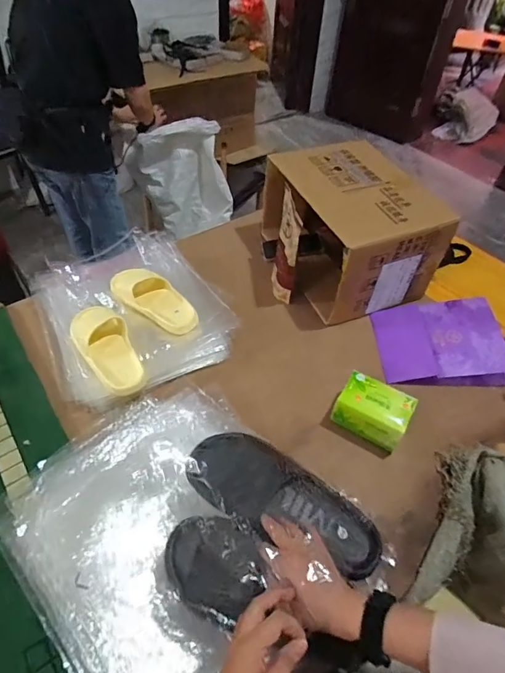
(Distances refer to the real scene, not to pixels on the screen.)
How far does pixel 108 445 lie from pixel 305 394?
15.40 inches

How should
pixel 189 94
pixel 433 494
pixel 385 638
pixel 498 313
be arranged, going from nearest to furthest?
pixel 385 638 → pixel 433 494 → pixel 498 313 → pixel 189 94

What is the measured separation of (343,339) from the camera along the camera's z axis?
0.95 meters

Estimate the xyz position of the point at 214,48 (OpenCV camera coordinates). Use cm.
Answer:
(-17.9, -133.6, 192.2)

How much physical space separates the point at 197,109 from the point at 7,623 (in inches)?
93.07

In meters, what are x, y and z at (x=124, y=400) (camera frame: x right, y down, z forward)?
(-0.254, 0.126, 0.819)

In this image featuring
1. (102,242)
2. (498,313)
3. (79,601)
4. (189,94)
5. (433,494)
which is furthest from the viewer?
(189,94)

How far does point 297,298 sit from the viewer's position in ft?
3.35

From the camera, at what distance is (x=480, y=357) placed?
0.87 meters

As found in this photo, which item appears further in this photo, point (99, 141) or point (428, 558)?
point (99, 141)

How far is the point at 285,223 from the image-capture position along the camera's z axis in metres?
0.94

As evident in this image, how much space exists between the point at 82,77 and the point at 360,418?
4.090 ft

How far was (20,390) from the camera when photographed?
0.92 metres

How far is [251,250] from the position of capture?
44.98 inches

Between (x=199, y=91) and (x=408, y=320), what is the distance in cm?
192.0

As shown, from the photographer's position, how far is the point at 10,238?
209.4 cm

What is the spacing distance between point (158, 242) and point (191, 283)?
14.6 cm

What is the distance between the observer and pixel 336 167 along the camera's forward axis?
96.3 cm

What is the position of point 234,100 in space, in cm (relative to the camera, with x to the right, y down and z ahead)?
(-9.3, -125.3, 219.8)

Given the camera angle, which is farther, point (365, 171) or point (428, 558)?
point (365, 171)

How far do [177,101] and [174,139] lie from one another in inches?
42.47

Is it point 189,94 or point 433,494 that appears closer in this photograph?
point 433,494

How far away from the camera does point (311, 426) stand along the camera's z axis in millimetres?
810
